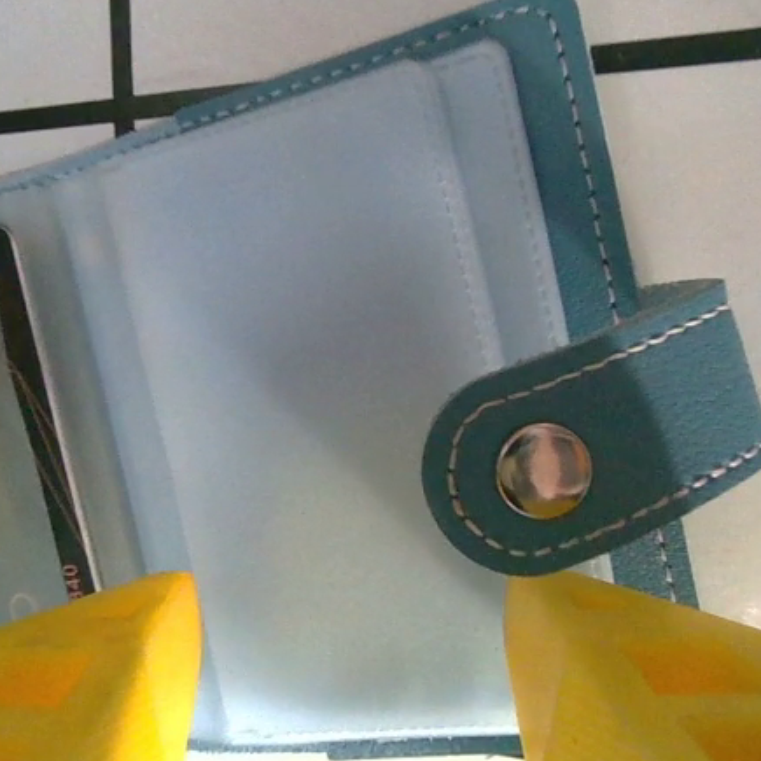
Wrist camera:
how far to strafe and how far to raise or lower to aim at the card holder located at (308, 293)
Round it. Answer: left: 1 cm; up: 4 cm
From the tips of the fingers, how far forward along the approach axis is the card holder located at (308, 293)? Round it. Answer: about 2 cm
